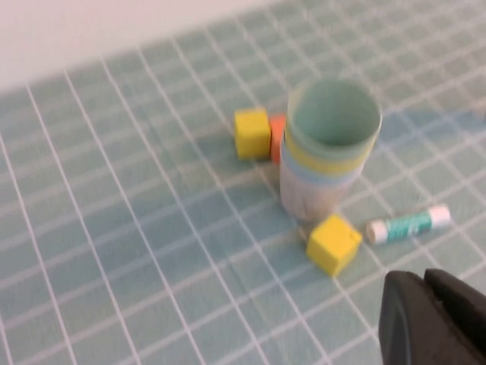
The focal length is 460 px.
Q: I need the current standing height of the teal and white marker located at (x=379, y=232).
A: 1.9 cm
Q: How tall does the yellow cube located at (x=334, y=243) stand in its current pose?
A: 3.8 cm
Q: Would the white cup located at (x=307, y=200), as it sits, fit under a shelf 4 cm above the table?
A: no
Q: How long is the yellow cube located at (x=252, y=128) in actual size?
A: 5.4 cm
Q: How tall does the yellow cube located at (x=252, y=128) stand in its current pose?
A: 4.1 cm
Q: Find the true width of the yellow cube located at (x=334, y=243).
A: 4.6 cm
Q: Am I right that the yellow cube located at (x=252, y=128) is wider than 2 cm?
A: yes
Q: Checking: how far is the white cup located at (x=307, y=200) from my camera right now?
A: 42.4 cm
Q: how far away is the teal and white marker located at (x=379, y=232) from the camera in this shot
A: 44.6 cm
